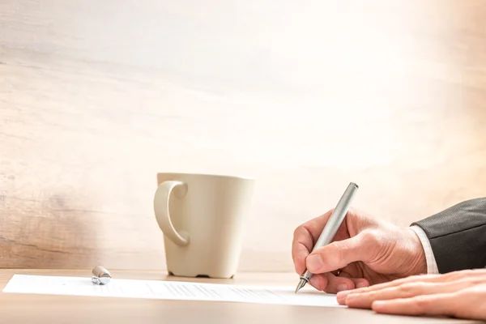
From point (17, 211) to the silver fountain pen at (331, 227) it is thirty-three centimetres.
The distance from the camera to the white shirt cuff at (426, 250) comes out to one hundred seven centimetres.
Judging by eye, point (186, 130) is one hundred twenty-one centimetres from the camera.
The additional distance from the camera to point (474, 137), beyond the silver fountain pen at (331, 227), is thirty-three centimetres.
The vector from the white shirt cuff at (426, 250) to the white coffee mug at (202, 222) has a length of twenty-three centimetres.
